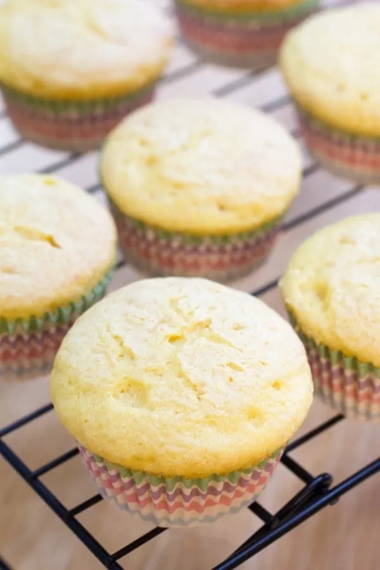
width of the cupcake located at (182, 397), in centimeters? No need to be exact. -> The real width of the cupcake located at (182, 397) is roughly 7 centimeters.
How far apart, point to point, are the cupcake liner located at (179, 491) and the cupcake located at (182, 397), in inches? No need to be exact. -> The cupcake liner located at (179, 491) and the cupcake located at (182, 397) are 1 inch apart.
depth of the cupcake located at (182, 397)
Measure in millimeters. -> The distance from the camera to the cupcake located at (182, 397) is 337 millimeters.
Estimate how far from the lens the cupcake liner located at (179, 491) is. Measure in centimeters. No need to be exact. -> The distance between the lens and the cupcake liner located at (179, 491) is 34 centimeters.
